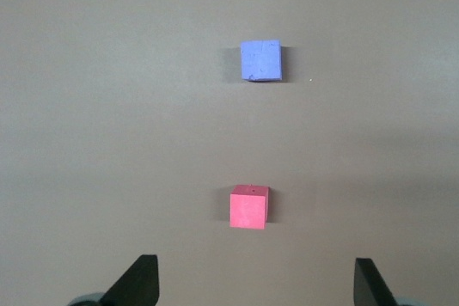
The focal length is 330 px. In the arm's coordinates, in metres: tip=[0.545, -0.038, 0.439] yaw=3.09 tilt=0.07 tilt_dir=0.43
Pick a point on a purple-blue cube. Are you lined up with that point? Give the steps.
Purple-blue cube: pixel (260, 56)
Where the gripper would land: (286, 155)
Error right in the picture: about -0.037 m
Error up in the picture: about 0.167 m
Picture right, in the arm's axes = (cos(yaw), sin(yaw)) = (cos(3.09), sin(3.09)) = (-0.999, 0.052)
Picture up, in the arm's axes = (-sin(yaw), cos(yaw)) = (-0.052, -0.999)
Move = error right * picture right + error up * picture up = -0.037 * (-0.999, 0.052) + 0.167 * (-0.052, -0.999) = (0.028, -0.169) m
New position = tip + move = (0.545, -0.038) + (0.028, -0.169) = (0.573, -0.207) m
Length of the move = sqrt(0.028^2 + (-0.169)^2) = 0.171 m
Lined up (within 0.02 m)? 0.171 >= 0.02, so no
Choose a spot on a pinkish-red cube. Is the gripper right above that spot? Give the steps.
Pinkish-red cube: pixel (249, 198)
Where the gripper would land: (286, 155)
Error right in the picture: about -0.062 m
Error up in the picture: about -0.065 m
Picture right, in the arm's axes = (cos(yaw), sin(yaw)) = (cos(3.09), sin(3.09)) = (-0.999, 0.052)
Picture up, in the arm's axes = (-sin(yaw), cos(yaw)) = (-0.052, -0.999)
Move = error right * picture right + error up * picture up = -0.062 * (-0.999, 0.052) + (-0.065) * (-0.052, -0.999) = (0.065, 0.062) m
New position = tip + move = (0.545, -0.038) + (0.065, 0.062) = (0.610, 0.024) m
Length of the move = sqrt(0.065^2 + 0.062^2) = 0.090 m
Lined up (within 0.02 m)? 0.090 >= 0.02, so no
